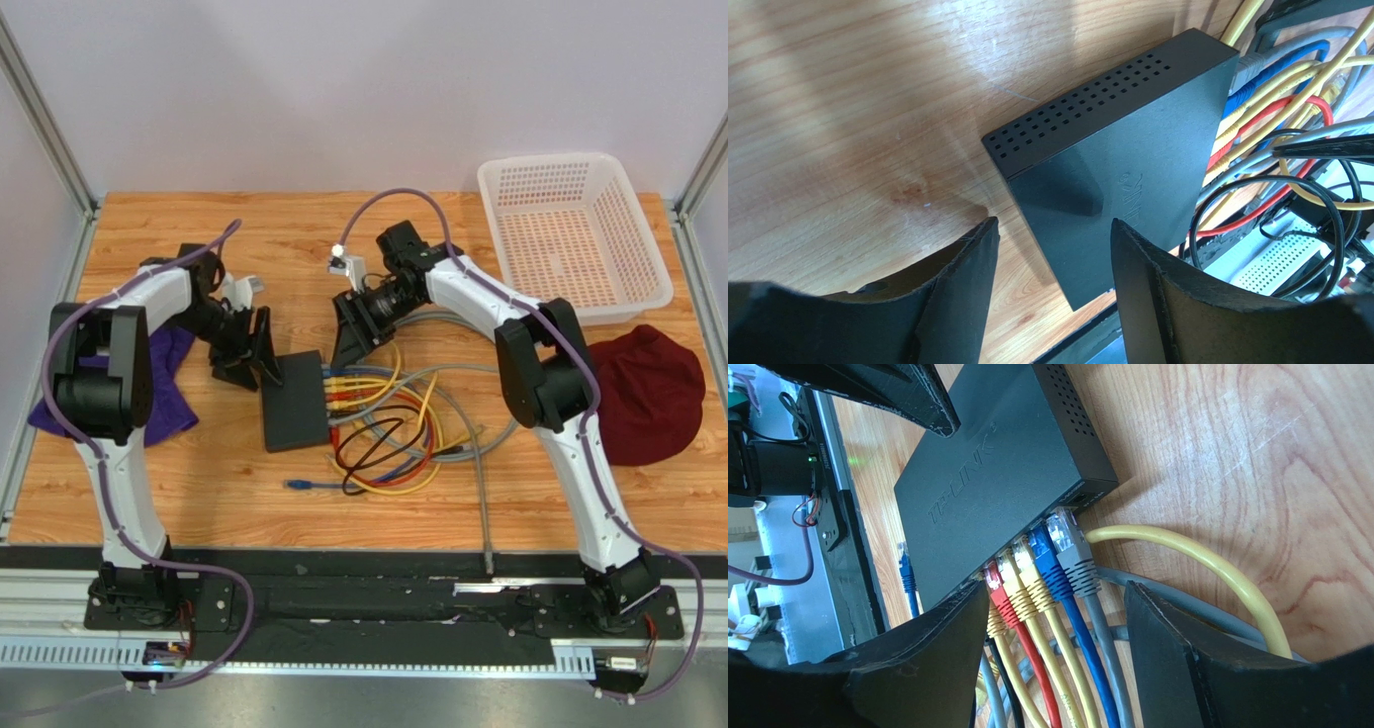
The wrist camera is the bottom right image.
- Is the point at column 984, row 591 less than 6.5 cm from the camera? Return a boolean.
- false
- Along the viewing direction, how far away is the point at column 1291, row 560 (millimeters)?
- 120 mm
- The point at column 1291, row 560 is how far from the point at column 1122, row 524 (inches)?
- 2.5 in
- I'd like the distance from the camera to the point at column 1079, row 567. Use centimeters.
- 15.3 cm
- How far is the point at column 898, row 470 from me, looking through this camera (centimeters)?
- 31.6 cm
